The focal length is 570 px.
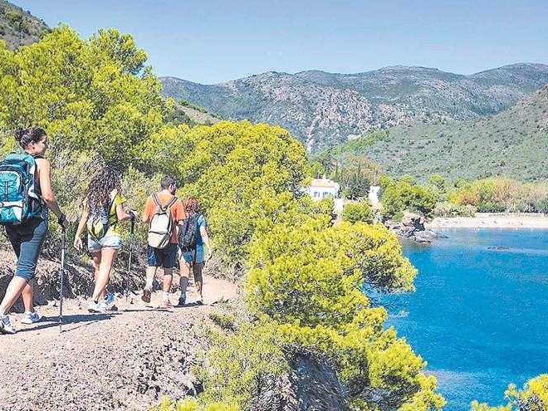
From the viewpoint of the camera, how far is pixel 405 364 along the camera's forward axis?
11.8 meters

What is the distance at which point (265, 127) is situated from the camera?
2626 centimetres

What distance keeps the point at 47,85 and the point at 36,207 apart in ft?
34.7

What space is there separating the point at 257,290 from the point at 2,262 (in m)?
4.09

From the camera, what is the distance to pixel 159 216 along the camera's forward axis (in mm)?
8058

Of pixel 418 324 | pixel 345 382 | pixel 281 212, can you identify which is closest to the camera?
pixel 345 382

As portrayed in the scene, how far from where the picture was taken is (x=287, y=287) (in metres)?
10.0

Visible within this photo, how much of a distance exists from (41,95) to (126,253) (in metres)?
4.63

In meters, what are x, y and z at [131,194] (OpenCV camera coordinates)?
(-3.49, -0.27, 14.32)

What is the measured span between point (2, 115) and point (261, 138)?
12.4 metres

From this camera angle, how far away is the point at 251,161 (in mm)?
23093

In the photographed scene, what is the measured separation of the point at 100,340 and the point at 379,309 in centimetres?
770

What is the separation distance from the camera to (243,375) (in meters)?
7.37

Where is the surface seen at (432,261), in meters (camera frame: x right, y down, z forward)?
(14.35, 5.05, 51.41)

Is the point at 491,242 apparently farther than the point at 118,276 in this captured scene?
Yes

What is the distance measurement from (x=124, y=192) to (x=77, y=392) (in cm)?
904

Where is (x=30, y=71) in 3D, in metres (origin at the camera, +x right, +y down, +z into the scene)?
(-6.34, -3.49, 15.32)

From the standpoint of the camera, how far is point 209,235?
17.2 m

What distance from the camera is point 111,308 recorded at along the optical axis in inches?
336

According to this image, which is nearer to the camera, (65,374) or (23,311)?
(65,374)

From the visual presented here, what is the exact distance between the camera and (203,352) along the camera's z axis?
25.2ft

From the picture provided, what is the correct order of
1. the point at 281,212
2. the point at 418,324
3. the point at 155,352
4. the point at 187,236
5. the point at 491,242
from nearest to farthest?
the point at 155,352 < the point at 187,236 < the point at 281,212 < the point at 418,324 < the point at 491,242

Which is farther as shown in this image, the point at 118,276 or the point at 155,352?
the point at 118,276
